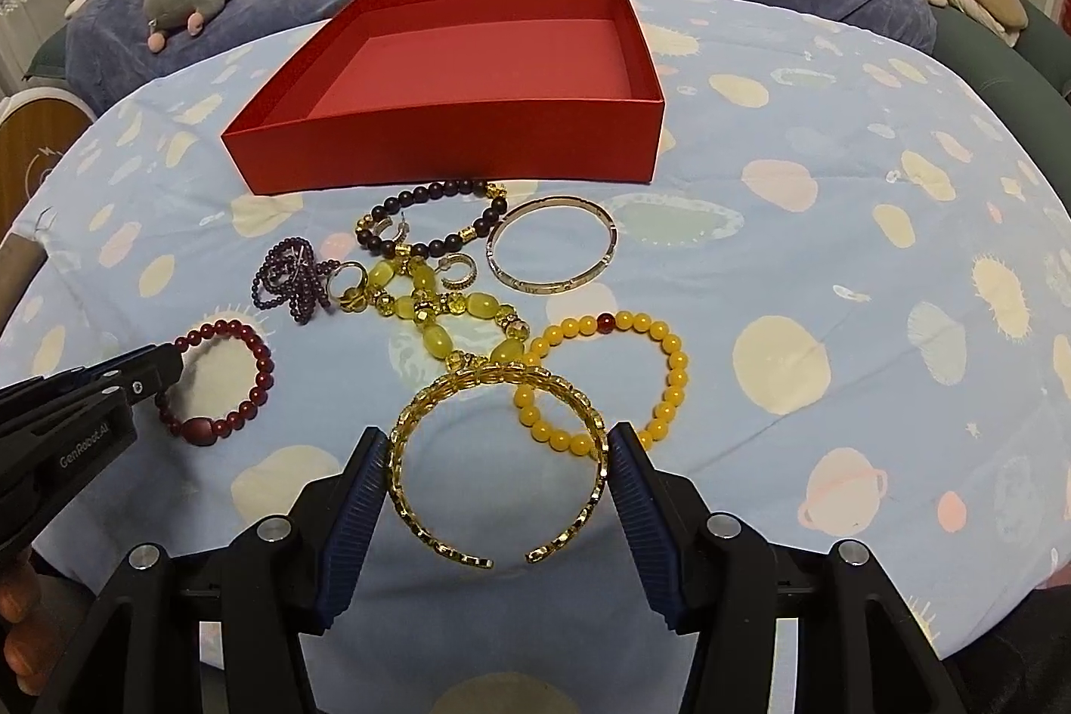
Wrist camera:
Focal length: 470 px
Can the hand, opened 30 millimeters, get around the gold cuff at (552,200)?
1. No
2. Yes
1.
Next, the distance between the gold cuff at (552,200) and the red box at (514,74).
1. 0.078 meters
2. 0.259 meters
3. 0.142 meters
3.
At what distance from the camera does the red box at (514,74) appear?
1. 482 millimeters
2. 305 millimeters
2.
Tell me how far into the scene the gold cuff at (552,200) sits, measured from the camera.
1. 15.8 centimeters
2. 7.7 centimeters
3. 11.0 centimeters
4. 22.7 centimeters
4.
